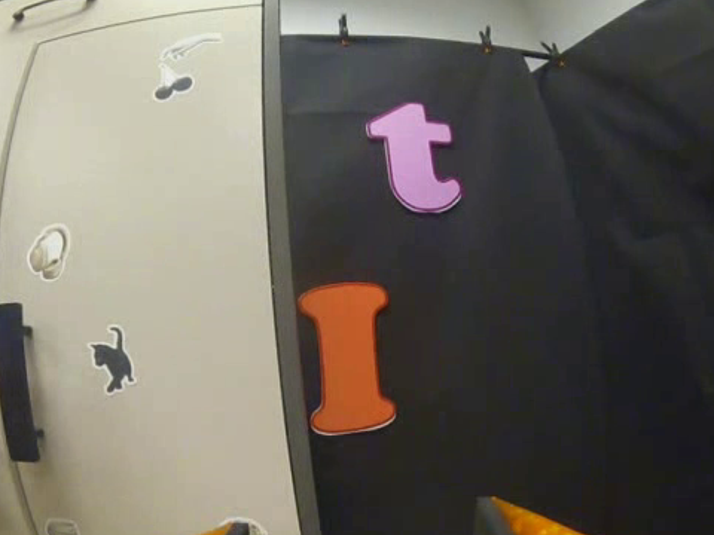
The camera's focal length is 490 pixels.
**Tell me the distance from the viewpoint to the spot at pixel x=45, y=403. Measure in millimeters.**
321 mm

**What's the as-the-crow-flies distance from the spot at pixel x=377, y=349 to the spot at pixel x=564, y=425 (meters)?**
0.468 m

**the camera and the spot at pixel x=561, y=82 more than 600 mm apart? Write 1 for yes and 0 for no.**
1

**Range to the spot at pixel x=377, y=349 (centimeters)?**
92.0 cm

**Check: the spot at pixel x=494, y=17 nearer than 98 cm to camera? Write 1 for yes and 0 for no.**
0

